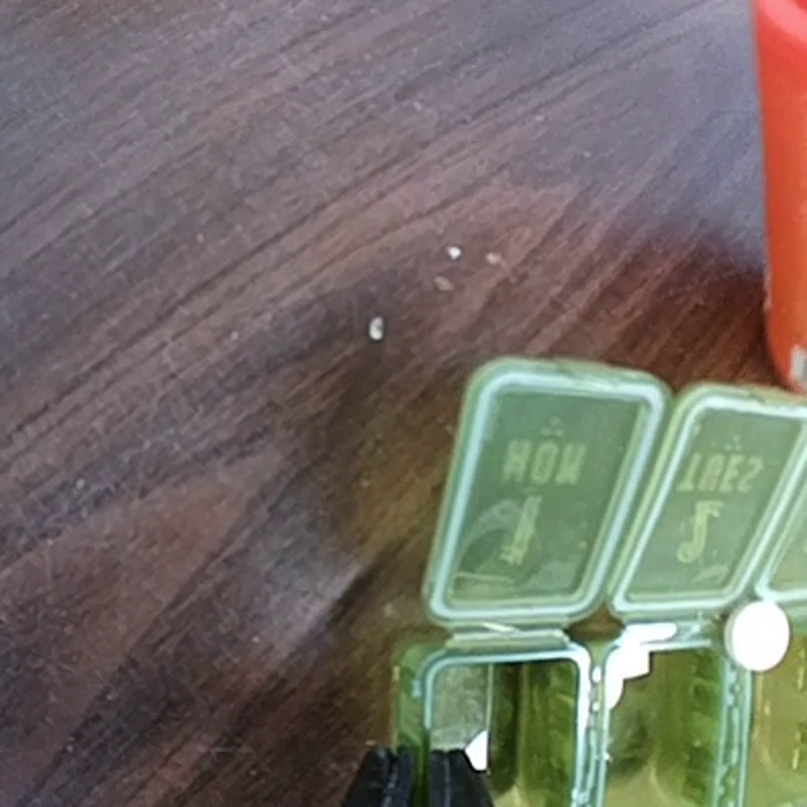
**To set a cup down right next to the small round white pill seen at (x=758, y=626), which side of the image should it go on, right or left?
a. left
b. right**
b.

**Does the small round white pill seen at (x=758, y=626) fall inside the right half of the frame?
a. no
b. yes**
b.

